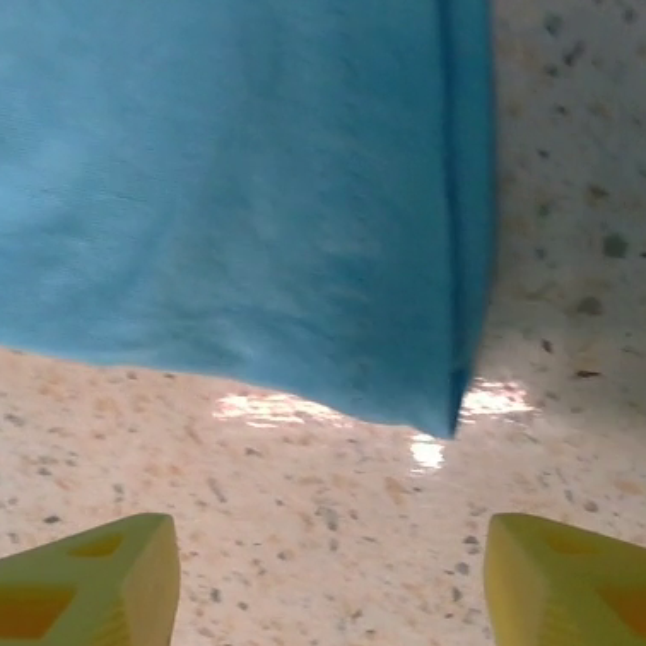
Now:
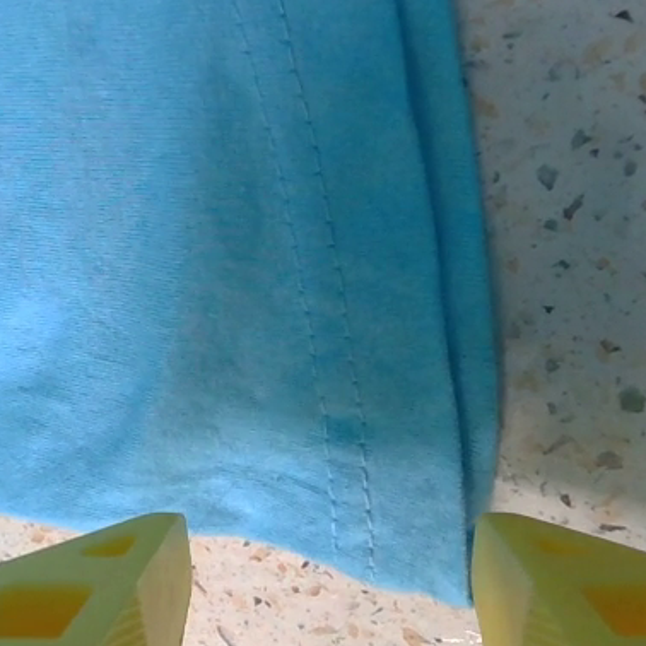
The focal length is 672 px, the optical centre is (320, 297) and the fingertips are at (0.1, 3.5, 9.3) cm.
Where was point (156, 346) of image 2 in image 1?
[177, 180]
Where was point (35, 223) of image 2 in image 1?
[69, 61]
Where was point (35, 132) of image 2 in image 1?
out of view
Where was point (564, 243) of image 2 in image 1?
[563, 89]
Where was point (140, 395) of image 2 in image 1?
[158, 229]
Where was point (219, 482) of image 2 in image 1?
[224, 322]
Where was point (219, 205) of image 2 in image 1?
[247, 41]
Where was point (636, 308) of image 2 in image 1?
[625, 153]
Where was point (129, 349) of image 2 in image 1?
[150, 186]
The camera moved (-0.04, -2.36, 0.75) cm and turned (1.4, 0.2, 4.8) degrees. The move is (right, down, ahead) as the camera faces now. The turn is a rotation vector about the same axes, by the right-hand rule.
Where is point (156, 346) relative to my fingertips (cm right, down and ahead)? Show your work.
Same point in image 1: (177, 180)
Lens distortion: small
Without the rotation = (177, 180) rotated by (-1.4, -0.2, -4.8) degrees = (167, 209)
Shift in y = 209 - 346 = -137 px
Pixels from centre = 209 - 297 = -88 px
Depth = (focal length * move down - pixels from centre * move ahead) / shift = (672 * (-2.36) - (-88) * 0.75) / (-137) = (-1585.92 - (-66)) / (-137) = -1519.92 / (-137) = 11.1 cm
Right of the camera = (x - centre x) * depth / focal length = (156 - 320) * 11.1 / 672 = -2.7 cm
Down from the camera = (y - centre y) * depth / focal length = (346 - 297) * 11.1 / 672 = 0.8 cm
From the fingertips = (right, down, depth) - fingertips = (-2.7, 0.8, 11.1) - (0.1, 3.5, 9.3) = (-2.8, -2.7, 1.8) cm
Between the fingers? no
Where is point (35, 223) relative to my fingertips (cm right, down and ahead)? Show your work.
Same point in image 1: (69, 61)
Lens distortion: small
Without the rotation = (69, 61) rotated by (-1.4, -0.2, -4.8) degrees = (50, 101)
Shift in y = 101 - 223 = -122 px
Pixels from centre = 101 - 297 = -196 px
Depth = (focal length * move down - pixels from centre * move ahead) / shift = (672 * (-2.36) - (-196) * 0.75) / (-122) = (-1585.92 - (-147)) / (-122) = -1438.92 / (-122) = 11.8 cm
Right of the camera = (x - centre x) * depth / focal length = (35 - 320) * 11.8 / 672 = -5.0 cm
Down from the camera = (y - centre y) * depth / focal length = (223 - 297) * 11.8 / 672 = -1.3 cm
From the fingertips = (right, down, depth) - fingertips = (-5.0, -1.3, 11.8) - (0.1, 3.5, 9.3) = (-5.1, -4.8, 2.5) cm
Between the fingers? no
